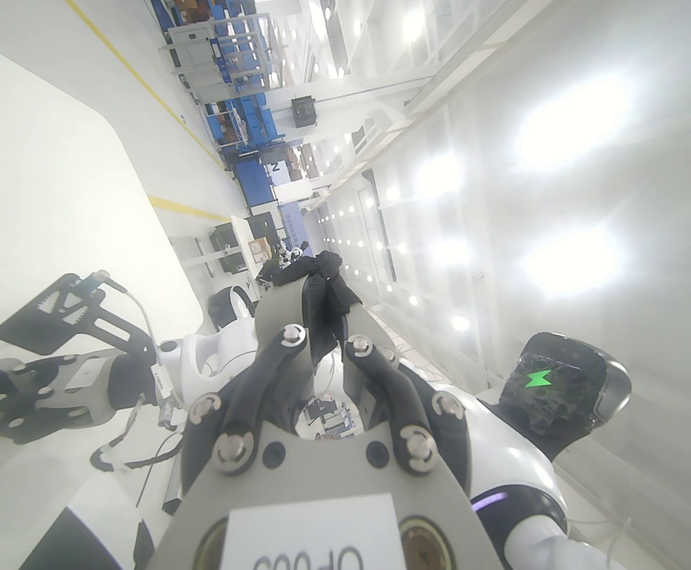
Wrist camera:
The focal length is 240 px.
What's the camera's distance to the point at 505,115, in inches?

142.1 in

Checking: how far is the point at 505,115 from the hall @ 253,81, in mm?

4635 mm

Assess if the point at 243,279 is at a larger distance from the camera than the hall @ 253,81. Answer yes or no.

No

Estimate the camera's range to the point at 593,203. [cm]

296.1 cm

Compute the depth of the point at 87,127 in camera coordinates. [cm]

54.0 cm

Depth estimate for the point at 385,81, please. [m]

5.374 m

